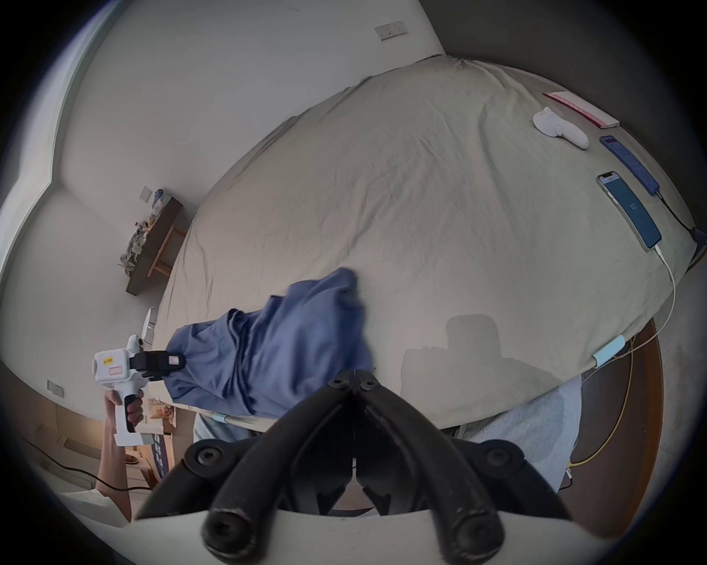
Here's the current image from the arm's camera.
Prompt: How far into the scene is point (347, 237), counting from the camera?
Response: ~32.9 centimeters

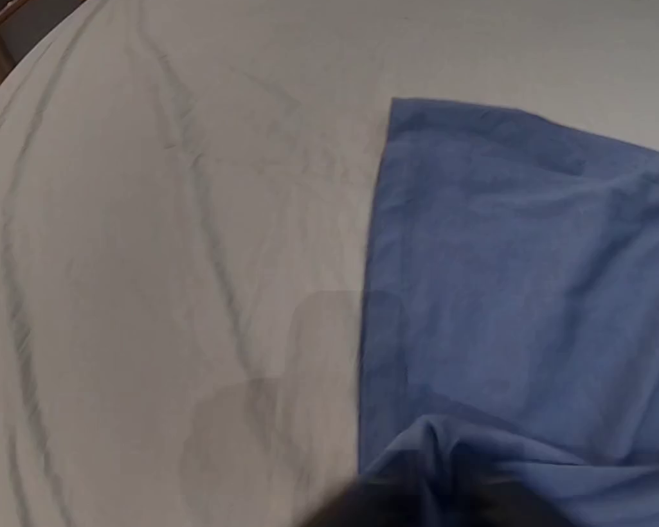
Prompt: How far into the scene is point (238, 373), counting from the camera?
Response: ~16.6 centimeters

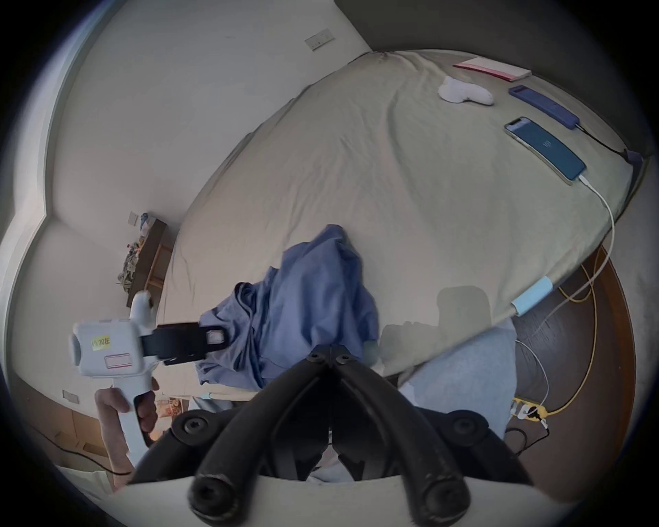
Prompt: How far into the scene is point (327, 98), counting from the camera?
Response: ~60.4 centimeters

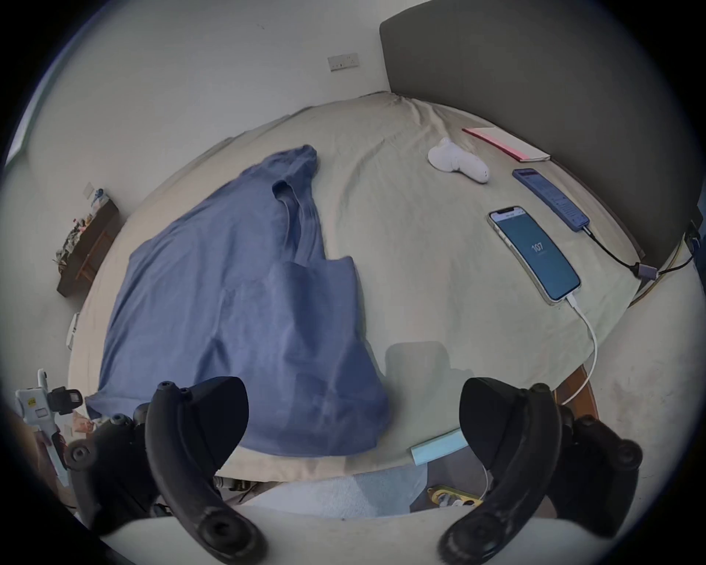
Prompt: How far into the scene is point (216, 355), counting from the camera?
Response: ~19.5 centimeters

